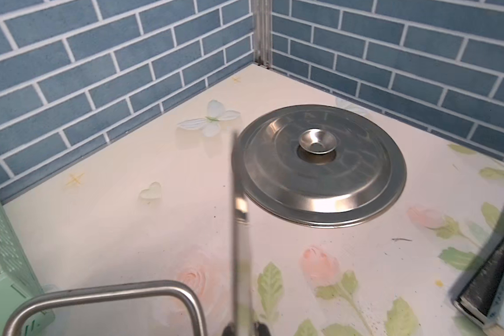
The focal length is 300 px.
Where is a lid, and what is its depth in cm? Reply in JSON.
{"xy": [322, 165], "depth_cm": 43.2}
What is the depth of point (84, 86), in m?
0.480
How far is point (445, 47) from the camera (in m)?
0.472
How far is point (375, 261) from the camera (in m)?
0.346
